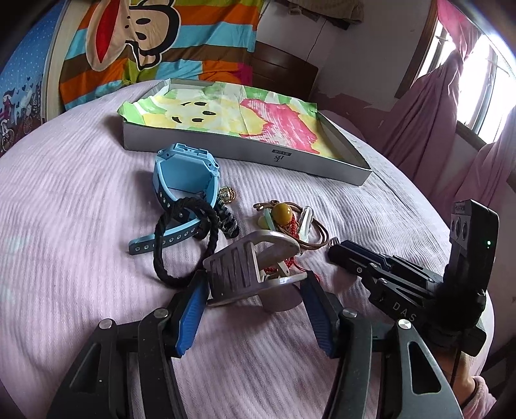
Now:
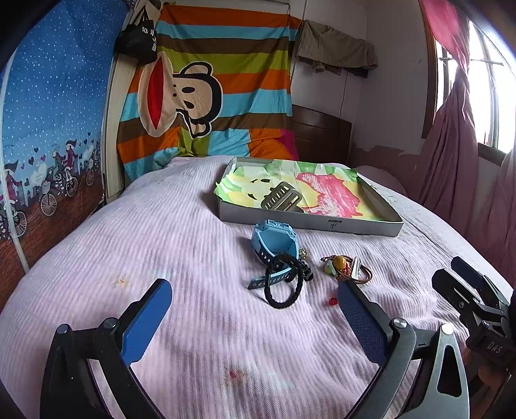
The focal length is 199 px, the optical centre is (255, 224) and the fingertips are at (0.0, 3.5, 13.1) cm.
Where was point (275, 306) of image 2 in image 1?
[170, 285]
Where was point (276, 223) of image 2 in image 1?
[188, 148]
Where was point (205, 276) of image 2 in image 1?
[65, 239]
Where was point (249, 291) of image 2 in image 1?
[131, 260]
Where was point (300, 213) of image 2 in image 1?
[234, 138]
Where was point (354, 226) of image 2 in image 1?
[307, 164]
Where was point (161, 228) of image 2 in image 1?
[35, 170]
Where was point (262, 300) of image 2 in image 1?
[148, 276]
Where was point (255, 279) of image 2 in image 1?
[138, 241]
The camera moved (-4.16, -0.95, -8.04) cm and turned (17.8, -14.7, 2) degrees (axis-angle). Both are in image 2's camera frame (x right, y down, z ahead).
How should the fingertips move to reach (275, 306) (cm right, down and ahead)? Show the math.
In image 1: (170, 285)
Lens distortion: too large to triangulate
Depth by eye: about 17.6 cm
Right of the camera: about 1.9 cm
Down from the camera: about 7.7 cm
From the fingertips = (right, down, depth) - fingertips = (1.9, 7.7, 17.6) - (0.0, 3.5, 13.1) = (1.9, 4.2, 4.5) cm
Between the fingers? no
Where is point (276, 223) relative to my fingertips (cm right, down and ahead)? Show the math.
In image 1: (188, 148)
Lens distortion: too large to triangulate
Depth by eye: about 24.8 cm
Right of the camera = (x - centre x) * depth / focal length = (276 - 255) * 24.8 / 199 = 2.6 cm
Down from the camera = (y - centre y) * depth / focal length = (223 - 224) * 24.8 / 199 = -0.1 cm
From the fingertips = (right, down, depth) - fingertips = (2.6, -0.1, 24.8) - (0.0, 3.5, 13.1) = (2.6, -3.6, 11.7) cm
Between the fingers? no
